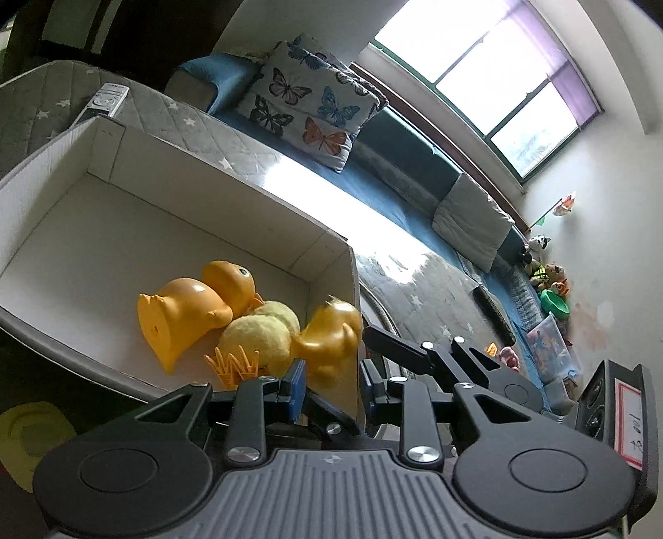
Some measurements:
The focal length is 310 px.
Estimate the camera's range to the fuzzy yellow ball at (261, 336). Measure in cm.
18.6 cm

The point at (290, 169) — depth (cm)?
46.1 cm

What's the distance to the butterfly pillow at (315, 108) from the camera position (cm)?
128.0 cm

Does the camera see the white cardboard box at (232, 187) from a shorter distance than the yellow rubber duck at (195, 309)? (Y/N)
N

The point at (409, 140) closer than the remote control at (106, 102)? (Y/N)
N

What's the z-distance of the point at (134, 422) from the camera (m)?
0.064 m

